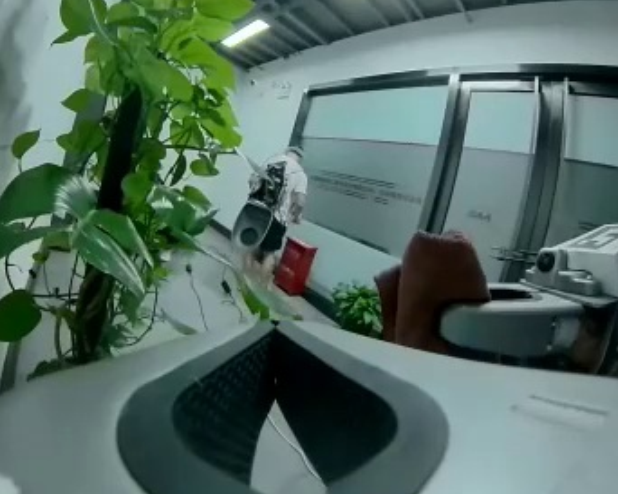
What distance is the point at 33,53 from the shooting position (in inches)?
14.21

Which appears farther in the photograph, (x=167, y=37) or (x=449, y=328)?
(x=167, y=37)

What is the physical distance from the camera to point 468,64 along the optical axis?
2068 millimetres

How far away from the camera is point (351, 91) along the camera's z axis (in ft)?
9.96

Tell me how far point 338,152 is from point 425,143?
1.06 metres

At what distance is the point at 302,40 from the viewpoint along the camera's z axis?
333.6 centimetres

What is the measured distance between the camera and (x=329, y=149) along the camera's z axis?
3.25 metres

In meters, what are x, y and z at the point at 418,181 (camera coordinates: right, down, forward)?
(1.060, -0.596, 2.512)

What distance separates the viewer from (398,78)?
8.378 feet

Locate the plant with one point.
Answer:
[116, 187]

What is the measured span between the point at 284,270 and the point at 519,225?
240.4cm

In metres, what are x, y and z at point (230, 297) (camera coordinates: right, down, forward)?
(-0.746, 0.504, 2.584)

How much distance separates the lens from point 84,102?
1.701 ft

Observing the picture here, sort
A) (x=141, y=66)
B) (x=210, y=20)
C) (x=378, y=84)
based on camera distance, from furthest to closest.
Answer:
(x=378, y=84) > (x=210, y=20) > (x=141, y=66)

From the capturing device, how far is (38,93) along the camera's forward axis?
50.4 centimetres

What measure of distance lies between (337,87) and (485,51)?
181.1 centimetres

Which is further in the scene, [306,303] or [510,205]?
[306,303]

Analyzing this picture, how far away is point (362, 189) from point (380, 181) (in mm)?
225
